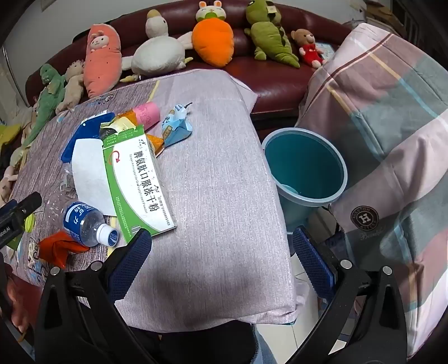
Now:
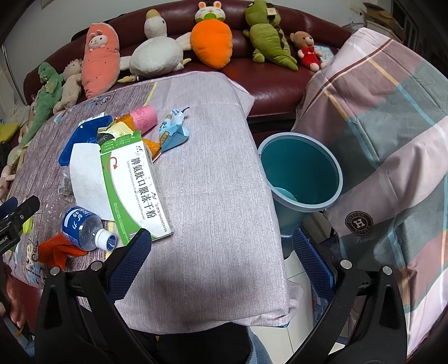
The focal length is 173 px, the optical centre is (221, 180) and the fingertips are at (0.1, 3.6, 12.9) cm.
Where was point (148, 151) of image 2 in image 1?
[151, 145]
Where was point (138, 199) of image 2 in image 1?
[141, 192]
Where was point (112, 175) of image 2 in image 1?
[114, 169]
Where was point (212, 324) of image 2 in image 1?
[216, 321]
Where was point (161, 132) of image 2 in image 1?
[164, 127]
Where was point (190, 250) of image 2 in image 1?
[194, 245]
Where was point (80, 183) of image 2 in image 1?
[82, 179]
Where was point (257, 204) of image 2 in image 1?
[262, 197]
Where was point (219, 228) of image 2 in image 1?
[224, 222]
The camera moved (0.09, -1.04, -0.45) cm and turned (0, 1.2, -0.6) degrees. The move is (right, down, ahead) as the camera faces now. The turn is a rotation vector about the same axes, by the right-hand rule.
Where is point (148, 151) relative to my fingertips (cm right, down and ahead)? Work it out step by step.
Same point in image 1: (151, 145)
Lens distortion: small
Without the rotation = (151, 145) rotated by (0, -1.2, 0.6) degrees = (147, 144)
Shift in y = 144 - 151 = -7 px, too small to triangulate
Depth ≈ 25.5 cm
Right of the camera ≈ -11.6 cm
Down from the camera ≈ -4.5 cm
Offset = (right, down, depth) - fingertips = (-11.6, -4.5, 25.5) - (0.1, 3.6, 12.9) = (-11.7, -8.1, 12.6) cm
If I closed now, would that point be between the fingertips? no
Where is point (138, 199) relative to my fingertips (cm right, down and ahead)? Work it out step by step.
Same point in image 1: (141, 192)
Lens distortion: small
Without the rotation = (141, 192) rotated by (0, -1.2, 0.6) degrees = (136, 191)
Shift in y = 191 - 199 = -8 px, too small to triangulate
Depth ≈ 21.0 cm
Right of the camera ≈ -11.0 cm
Down from the camera ≈ 2.5 cm
Offset = (right, down, depth) - fingertips = (-11.0, 2.5, 21.0) - (0.1, 3.6, 12.9) = (-11.1, -1.1, 8.1) cm
If I closed now, would that point be between the fingertips? no
